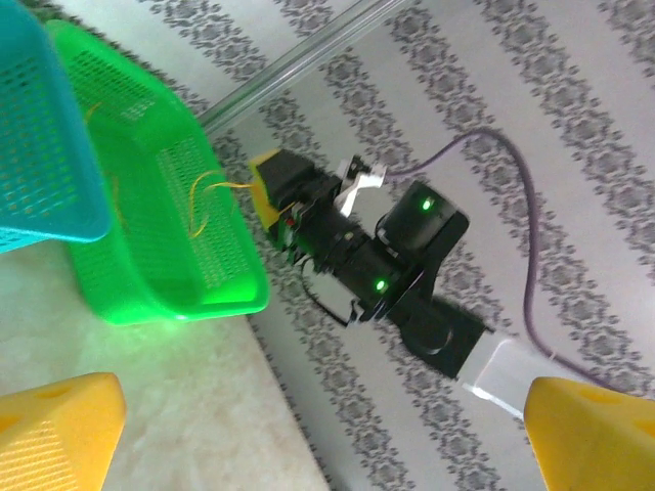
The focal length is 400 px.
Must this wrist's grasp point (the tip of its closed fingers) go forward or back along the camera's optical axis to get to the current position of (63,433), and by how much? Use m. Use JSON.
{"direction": "back", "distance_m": 0.019}

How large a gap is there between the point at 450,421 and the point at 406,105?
1.750 ft

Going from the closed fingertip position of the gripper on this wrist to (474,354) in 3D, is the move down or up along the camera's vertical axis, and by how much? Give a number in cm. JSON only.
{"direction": "down", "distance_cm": 5.5}

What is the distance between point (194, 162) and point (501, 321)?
54.8 centimetres

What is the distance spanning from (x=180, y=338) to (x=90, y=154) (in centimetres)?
25.0

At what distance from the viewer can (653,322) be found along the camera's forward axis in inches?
22.86

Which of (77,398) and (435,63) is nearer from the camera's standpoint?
(77,398)

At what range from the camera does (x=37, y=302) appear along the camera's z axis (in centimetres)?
36.3

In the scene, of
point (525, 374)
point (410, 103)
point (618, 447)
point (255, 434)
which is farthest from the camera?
point (410, 103)

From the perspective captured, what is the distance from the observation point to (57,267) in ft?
1.312

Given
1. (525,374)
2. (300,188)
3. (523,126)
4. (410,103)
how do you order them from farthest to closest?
(410,103) > (523,126) > (300,188) > (525,374)

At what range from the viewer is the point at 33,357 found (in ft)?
1.100

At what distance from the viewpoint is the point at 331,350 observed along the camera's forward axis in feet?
2.362

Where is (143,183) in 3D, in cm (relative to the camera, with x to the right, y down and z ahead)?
(-26.3, -9.7, 59.7)

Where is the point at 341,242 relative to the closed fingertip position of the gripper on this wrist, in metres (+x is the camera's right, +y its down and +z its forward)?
(0.018, -0.040, 0.284)

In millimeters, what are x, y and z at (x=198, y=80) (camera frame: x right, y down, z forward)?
(-204, -281, 667)

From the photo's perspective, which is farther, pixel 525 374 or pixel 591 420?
pixel 525 374

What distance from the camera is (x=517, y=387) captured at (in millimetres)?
333

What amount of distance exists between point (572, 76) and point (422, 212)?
458 mm

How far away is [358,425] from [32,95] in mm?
655

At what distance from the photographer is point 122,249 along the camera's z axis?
0.351 meters

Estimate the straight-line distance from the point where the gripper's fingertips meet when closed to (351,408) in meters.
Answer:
0.665

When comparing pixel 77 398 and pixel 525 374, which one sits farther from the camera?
pixel 525 374

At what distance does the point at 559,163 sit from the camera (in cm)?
61.4

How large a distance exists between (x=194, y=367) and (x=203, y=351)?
33 mm

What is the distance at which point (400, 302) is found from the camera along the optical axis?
0.359 m

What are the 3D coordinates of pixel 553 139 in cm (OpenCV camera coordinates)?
(35.9, -16.9, 61.6)
